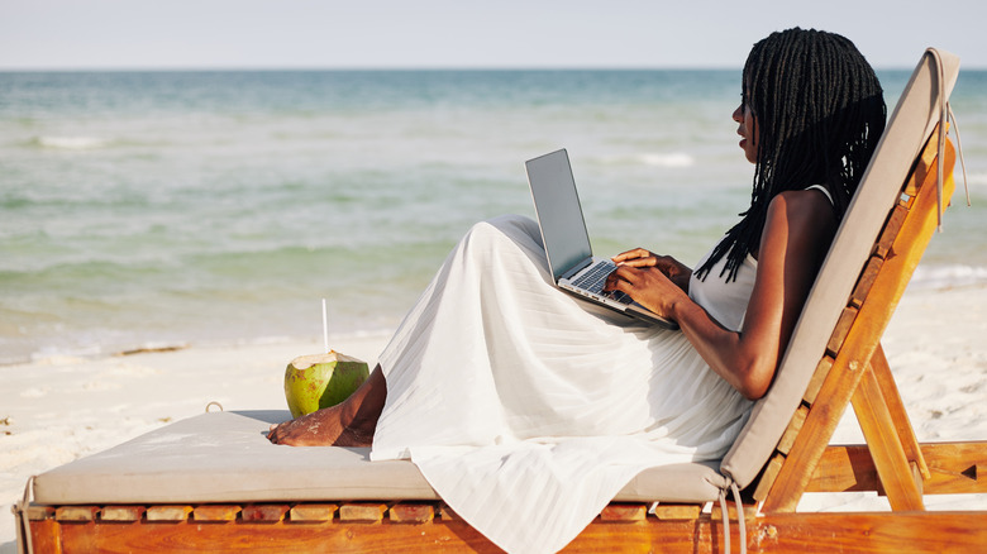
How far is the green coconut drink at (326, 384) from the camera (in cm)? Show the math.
Endpoints: (284, 391), (368, 364)
True size ≈ 28.9 cm
Size in the image = √((368 − 284)² + (391 − 364)²) = 88 px
Focal length ≈ 930 px
Depth = focal length × true size / size in the image = 930 × 28.9 / 88 = 305.4 cm
